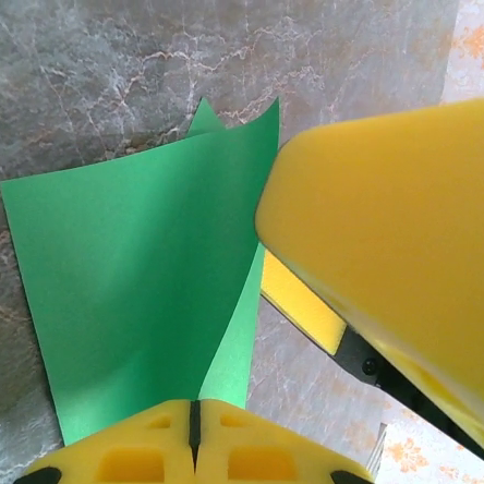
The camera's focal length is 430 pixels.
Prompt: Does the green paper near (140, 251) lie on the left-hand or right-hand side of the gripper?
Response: left

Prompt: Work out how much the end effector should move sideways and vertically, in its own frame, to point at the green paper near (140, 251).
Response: left 1.4 cm, then up 2.8 cm

